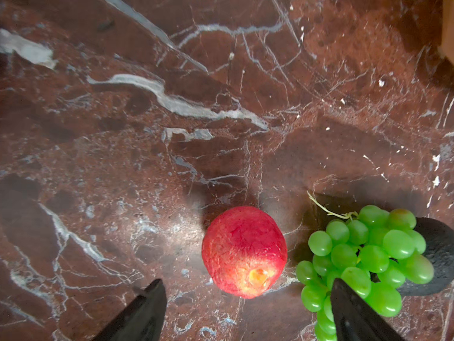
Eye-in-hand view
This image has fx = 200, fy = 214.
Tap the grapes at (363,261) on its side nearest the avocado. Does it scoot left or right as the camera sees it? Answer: left
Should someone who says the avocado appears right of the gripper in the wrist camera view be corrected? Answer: no
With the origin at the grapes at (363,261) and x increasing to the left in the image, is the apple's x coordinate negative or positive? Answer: positive
